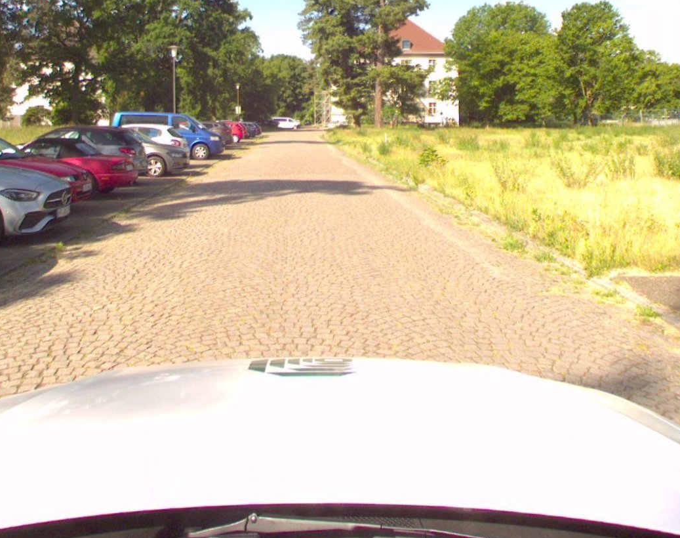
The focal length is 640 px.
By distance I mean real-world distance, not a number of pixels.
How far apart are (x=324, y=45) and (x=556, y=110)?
77.4 feet

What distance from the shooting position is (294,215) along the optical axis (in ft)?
33.1

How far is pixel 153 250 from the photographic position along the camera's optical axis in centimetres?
750

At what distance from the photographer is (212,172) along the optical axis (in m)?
19.5

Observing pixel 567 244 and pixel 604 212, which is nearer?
pixel 567 244

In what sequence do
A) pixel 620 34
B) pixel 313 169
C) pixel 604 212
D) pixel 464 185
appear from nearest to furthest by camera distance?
pixel 604 212 → pixel 464 185 → pixel 313 169 → pixel 620 34

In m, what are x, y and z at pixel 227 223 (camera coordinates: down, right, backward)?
(-0.64, -1.66, -9.18)

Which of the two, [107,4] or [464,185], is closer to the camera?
[464,185]

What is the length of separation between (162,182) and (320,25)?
51.5m

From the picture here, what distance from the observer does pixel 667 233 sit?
7234mm

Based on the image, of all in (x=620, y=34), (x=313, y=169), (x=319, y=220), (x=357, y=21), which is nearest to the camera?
(x=319, y=220)

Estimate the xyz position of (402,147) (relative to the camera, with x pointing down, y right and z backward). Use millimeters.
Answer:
(-5015, 2547, -26794)

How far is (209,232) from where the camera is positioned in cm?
864

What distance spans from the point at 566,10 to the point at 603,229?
55.5 meters

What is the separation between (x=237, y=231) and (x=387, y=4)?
6009 cm

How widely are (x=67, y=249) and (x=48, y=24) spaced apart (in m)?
47.2

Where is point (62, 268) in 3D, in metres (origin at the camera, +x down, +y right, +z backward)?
(0.01, -3.02, -6.85)

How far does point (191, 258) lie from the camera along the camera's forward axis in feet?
22.9

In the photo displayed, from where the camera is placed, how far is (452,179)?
1432cm

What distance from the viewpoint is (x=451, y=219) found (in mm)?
10216

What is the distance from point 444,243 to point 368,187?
21.2ft

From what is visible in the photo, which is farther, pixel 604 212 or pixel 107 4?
pixel 107 4

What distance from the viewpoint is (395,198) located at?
12470 millimetres
